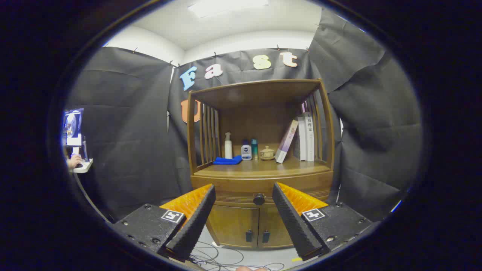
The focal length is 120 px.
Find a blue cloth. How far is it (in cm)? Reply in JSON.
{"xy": [221, 161], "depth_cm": 63.0}
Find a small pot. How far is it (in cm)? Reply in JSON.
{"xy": [266, 153], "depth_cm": 65.1}
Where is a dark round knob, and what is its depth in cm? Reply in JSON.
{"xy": [258, 200], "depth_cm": 34.8}
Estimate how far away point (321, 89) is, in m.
0.369
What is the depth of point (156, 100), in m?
1.002
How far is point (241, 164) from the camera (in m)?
0.601
